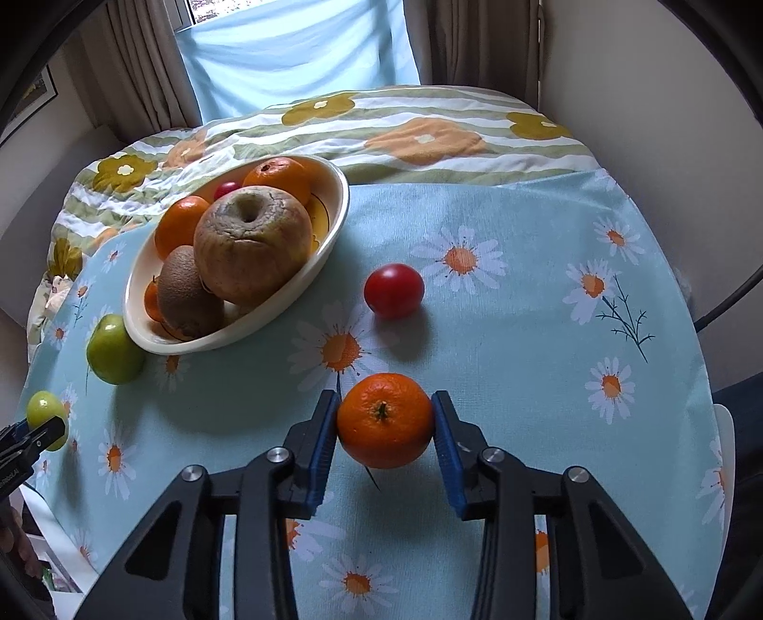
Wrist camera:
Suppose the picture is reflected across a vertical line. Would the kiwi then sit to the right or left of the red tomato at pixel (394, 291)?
right
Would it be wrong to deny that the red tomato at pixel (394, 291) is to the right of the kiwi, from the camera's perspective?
yes
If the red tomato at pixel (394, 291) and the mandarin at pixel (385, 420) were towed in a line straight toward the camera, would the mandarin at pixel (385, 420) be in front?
yes
